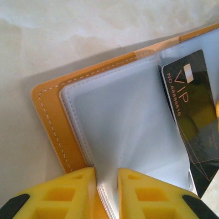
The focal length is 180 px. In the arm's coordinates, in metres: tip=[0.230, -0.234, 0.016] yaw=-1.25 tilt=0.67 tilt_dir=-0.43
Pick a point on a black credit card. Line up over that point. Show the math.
Black credit card: pixel (191, 114)
Where the gripper would land: (105, 176)
Gap right in the picture ≈ 0.057 m
Gap up in the picture ≈ 0.033 m
Picture right, in the arm's axes = (cos(yaw), sin(yaw)) = (cos(-1.25), sin(-1.25)) = (0.315, -0.949)
Picture up, in the arm's axes = (-sin(yaw), cos(yaw)) = (0.949, 0.315)
Move = gap right · picture right + gap up · picture up = 0.057 · (0.315, -0.949) + 0.033 · (0.949, 0.315) = (0.049, -0.044) m
New position = tip + move = (0.230, -0.234) + (0.049, -0.044) = (0.279, -0.278) m
Length of the move = √(0.049² + (-0.044)²) = 0.066 m
Lined up to begin with (within 0.02 m)? 0.066 ≥ 0.02, so no
